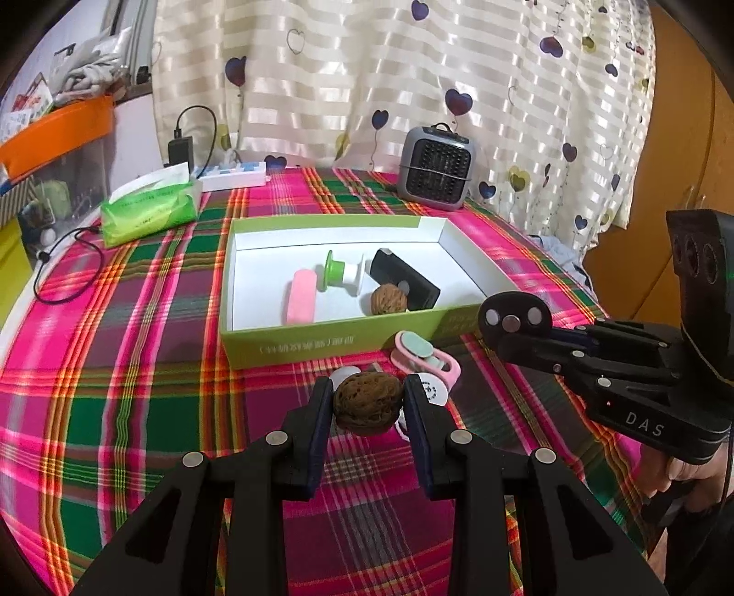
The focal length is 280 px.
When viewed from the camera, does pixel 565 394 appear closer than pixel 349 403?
No

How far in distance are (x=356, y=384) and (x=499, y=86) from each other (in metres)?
0.675

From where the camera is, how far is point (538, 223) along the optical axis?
81.9 centimetres

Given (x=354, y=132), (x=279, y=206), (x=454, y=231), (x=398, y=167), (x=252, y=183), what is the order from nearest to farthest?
(x=454, y=231), (x=279, y=206), (x=252, y=183), (x=354, y=132), (x=398, y=167)

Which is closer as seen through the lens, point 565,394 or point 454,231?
point 565,394

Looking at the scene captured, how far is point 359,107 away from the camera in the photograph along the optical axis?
442 mm

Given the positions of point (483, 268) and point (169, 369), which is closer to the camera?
point (169, 369)

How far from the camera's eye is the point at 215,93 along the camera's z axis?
0.333 meters

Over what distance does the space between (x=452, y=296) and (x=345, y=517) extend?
0.702 feet

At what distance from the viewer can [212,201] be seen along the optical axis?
35.6cm

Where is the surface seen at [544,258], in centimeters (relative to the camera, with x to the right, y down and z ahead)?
(29.9, -8.9, 40.4)

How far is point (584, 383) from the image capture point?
3.89 inches

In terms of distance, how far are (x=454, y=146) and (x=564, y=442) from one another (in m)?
0.419

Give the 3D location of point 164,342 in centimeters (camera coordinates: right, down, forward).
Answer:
(-15.0, 2.3, 16.8)

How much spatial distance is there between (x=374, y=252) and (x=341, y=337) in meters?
0.147

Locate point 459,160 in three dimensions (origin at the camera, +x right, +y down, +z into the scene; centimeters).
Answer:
(14.7, -24.1, 38.8)

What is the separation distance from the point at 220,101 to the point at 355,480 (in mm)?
576

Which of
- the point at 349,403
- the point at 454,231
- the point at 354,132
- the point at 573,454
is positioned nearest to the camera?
the point at 349,403

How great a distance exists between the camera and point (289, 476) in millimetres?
66

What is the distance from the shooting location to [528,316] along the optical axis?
0.468 feet

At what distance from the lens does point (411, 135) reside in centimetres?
38.3

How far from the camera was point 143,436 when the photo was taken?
0.117 m

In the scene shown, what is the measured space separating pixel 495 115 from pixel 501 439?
0.655 metres
